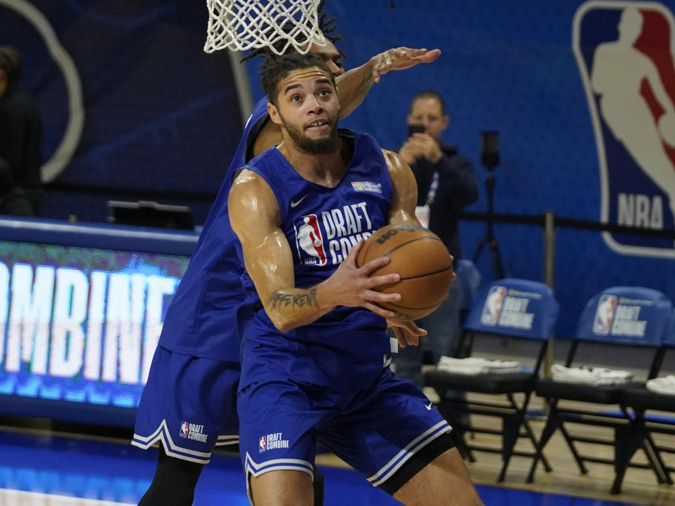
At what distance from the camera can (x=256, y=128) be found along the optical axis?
8898mm

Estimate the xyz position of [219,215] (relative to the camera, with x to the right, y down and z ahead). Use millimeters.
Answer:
(-451, -142, 8968)

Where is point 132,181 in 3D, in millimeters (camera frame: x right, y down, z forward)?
(-2315, -804, 26405)

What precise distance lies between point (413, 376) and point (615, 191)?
8.67 metres

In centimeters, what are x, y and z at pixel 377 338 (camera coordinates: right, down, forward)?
(14, 30, 814)

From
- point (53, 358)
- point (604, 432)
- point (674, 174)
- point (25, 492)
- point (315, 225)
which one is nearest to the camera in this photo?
point (315, 225)

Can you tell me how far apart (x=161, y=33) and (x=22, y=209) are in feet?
30.0

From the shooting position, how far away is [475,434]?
16.5 m

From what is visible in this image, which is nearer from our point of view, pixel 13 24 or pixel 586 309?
pixel 586 309

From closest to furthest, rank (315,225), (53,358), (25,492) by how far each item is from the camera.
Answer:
(315,225), (25,492), (53,358)

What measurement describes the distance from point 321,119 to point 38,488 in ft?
16.8

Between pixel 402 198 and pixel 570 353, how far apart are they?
720 centimetres

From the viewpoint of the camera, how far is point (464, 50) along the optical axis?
933 inches

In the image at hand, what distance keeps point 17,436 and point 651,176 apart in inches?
383

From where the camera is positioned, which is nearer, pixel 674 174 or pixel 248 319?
pixel 248 319

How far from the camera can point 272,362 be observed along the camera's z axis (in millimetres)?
7933

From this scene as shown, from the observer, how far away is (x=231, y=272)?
29.3 ft

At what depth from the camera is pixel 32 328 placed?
14.6m

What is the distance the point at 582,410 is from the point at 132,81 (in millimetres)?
12478

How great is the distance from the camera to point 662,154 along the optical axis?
903 inches

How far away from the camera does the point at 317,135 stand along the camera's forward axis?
796 cm

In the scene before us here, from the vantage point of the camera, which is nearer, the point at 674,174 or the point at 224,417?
the point at 224,417

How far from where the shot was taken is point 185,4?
25593 millimetres
